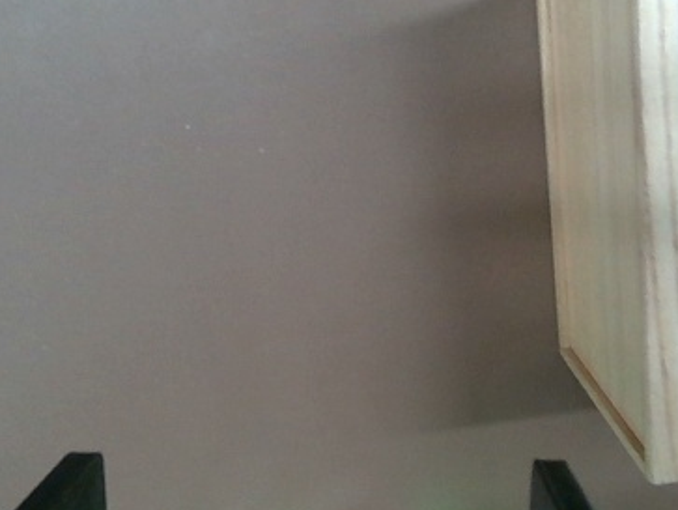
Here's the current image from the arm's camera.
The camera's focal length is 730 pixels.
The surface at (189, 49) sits 60.4 centimetres from the camera.
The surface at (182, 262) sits 66.1 centimetres from the camera.
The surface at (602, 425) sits 71.6 centimetres from the camera.
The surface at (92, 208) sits 64.5 centimetres from the camera.
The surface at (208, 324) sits 68.0 centimetres from the camera.
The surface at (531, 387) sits 70.4 centimetres from the camera.
